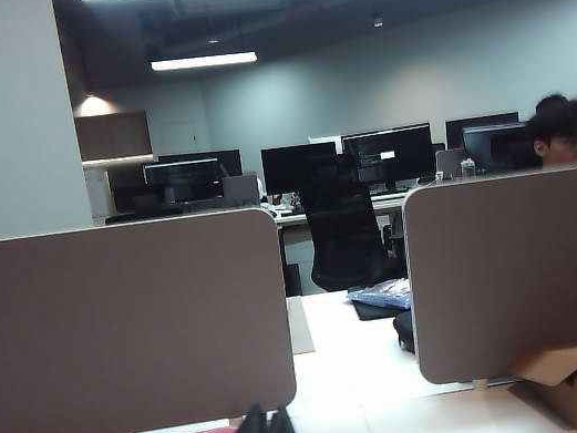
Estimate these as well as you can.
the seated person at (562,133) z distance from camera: 1620 millimetres
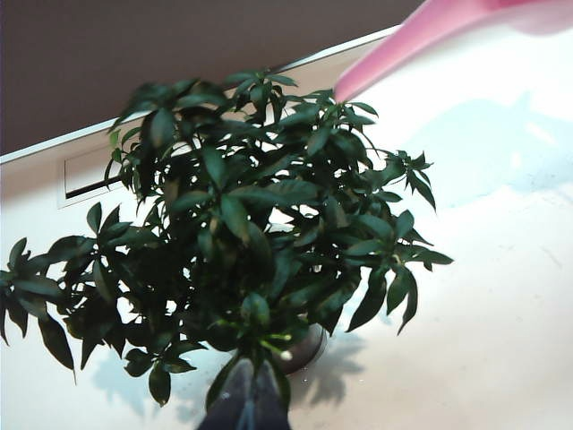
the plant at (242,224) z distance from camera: 162 millimetres
